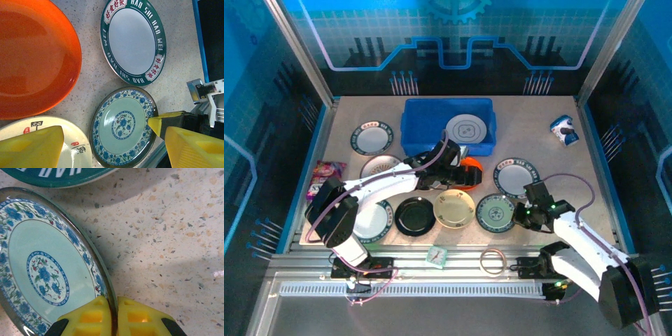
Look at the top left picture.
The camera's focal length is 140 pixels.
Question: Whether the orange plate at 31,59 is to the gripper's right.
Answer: no

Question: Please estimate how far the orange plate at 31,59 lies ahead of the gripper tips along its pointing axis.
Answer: Approx. 0.096m.

